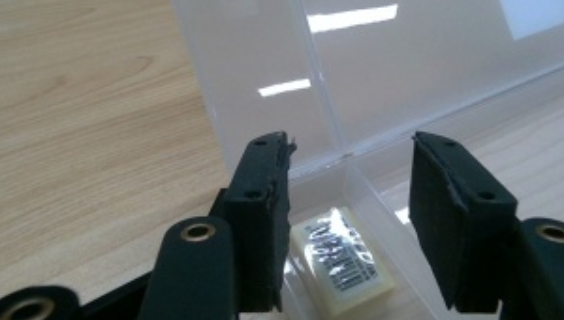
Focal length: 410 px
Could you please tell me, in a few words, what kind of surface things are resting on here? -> A light wood-grain tabletop.
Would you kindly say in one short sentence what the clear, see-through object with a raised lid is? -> It is an open transparent plastic box with compartments.
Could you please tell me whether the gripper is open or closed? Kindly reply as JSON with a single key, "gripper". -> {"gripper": "open"}
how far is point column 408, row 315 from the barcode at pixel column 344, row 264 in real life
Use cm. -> Around 2.7 cm.
